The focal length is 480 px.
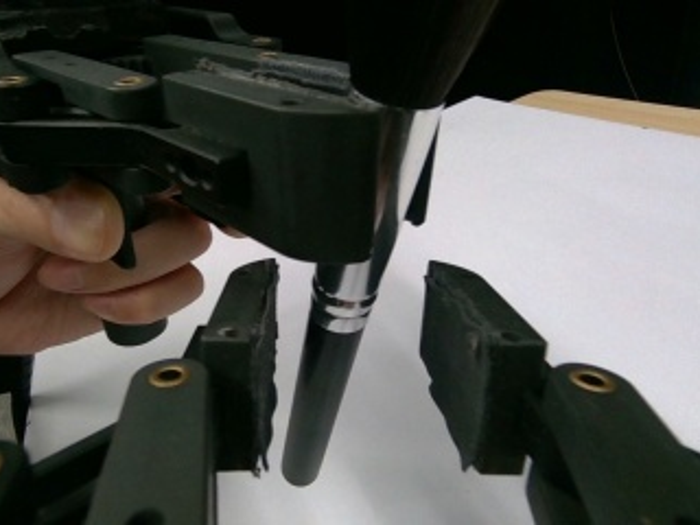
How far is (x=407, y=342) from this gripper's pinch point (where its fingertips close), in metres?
0.156

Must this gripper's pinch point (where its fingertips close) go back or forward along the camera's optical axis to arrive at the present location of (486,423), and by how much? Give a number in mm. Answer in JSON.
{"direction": "back", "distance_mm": 24}

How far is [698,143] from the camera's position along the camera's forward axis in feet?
1.209

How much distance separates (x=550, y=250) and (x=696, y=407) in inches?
4.76

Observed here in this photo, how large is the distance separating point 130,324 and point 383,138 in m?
0.140

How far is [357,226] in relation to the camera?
0.055 meters

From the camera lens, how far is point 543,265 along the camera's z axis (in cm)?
29.1

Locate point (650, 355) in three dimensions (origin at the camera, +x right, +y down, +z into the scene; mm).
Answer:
(134, 42, 226)

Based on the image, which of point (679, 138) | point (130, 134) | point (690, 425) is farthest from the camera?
point (679, 138)

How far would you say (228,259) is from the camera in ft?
1.220

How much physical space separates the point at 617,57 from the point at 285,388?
1.351m

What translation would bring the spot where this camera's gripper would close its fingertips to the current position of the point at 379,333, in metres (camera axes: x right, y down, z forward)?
(0.018, 0.032, 0.159)

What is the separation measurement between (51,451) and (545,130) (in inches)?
17.73

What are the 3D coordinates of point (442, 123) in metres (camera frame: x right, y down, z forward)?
(0.096, -0.146, 0.510)

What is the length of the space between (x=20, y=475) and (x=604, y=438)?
7.9 centimetres

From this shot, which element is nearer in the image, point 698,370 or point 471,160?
point 698,370

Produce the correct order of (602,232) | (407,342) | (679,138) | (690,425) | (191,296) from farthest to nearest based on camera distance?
(679,138)
(602,232)
(407,342)
(690,425)
(191,296)

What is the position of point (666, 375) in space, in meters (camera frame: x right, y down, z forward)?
(0.134, 0.048, 0.217)

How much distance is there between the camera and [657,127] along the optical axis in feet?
1.454

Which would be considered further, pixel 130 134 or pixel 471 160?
pixel 471 160

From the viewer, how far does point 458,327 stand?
9.7cm

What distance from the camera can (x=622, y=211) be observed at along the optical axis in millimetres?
320

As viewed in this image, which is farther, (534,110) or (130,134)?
(534,110)

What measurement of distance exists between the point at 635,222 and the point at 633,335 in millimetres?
101

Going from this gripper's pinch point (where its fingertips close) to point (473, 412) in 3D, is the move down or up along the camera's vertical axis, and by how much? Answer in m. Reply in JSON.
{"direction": "down", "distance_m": 0.019}

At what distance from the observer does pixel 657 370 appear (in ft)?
0.719

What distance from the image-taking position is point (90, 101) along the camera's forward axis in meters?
0.070
